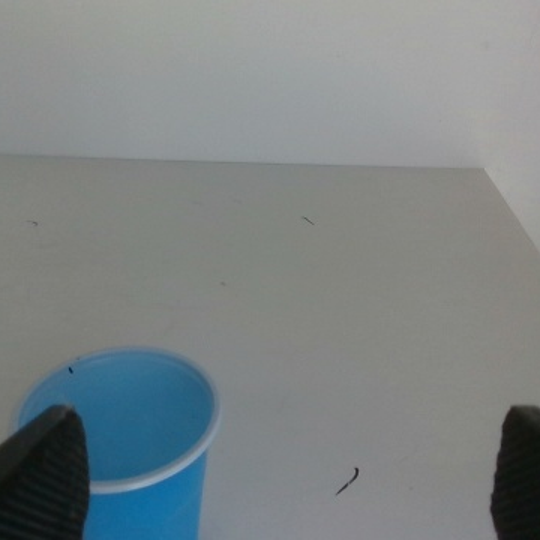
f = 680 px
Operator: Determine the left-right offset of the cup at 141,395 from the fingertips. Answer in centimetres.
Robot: 5.5 cm left
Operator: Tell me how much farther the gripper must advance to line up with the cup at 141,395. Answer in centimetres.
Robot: ~13.9 cm
